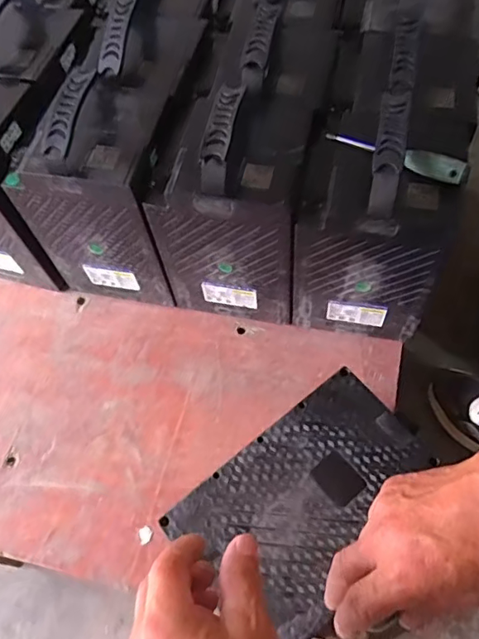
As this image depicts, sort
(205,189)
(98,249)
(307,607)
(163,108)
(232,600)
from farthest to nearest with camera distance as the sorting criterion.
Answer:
(98,249)
(163,108)
(205,189)
(307,607)
(232,600)

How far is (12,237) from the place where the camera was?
736 mm

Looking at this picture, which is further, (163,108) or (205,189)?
(163,108)

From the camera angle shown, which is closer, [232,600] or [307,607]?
[232,600]

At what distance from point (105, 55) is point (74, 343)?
39.5cm

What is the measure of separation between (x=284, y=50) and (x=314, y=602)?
25.49 inches

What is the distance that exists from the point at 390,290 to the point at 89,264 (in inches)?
16.58

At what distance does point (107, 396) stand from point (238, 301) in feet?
0.760

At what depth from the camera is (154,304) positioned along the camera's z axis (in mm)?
814

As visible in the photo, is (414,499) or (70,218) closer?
(414,499)

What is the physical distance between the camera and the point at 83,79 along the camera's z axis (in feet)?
2.033

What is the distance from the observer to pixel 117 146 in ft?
2.019

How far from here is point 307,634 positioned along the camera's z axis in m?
0.465

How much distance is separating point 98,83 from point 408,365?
0.590m

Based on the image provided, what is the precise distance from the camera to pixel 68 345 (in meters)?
0.796

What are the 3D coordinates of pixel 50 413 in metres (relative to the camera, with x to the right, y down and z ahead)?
(-0.267, 0.134, 0.744)

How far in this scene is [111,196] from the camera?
614 millimetres

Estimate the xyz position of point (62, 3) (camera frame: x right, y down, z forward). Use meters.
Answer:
(-0.251, -0.448, 0.773)

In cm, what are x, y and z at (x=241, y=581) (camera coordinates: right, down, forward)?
(0.2, 15.1, 29.4)

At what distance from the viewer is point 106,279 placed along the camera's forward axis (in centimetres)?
78.3

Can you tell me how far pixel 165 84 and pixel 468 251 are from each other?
57.6 cm

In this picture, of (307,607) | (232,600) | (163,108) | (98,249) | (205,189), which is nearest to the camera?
(232,600)

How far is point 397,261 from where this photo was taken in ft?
1.961
